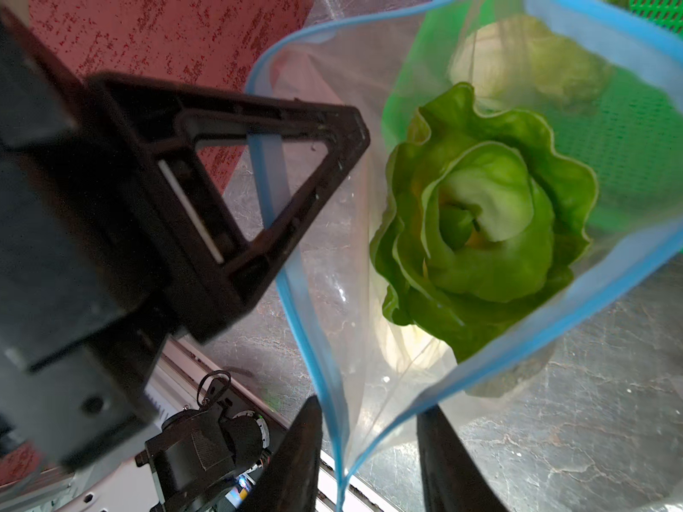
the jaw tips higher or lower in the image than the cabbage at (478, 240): Lower.
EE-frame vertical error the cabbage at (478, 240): Up 28 millimeters.
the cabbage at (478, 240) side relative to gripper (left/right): Right.
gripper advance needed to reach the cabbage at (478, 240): 67 millimeters.
